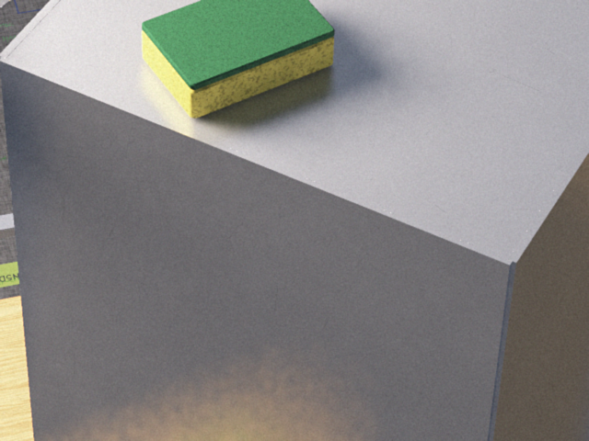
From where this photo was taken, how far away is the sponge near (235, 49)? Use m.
It's roughly 1.63 metres from the lens.
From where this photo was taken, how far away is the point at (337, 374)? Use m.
It's roughly 1.71 metres from the lens.
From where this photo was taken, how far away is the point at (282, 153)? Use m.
It's roughly 1.60 metres from the lens.
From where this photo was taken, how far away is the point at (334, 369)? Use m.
It's roughly 1.70 metres from the lens.
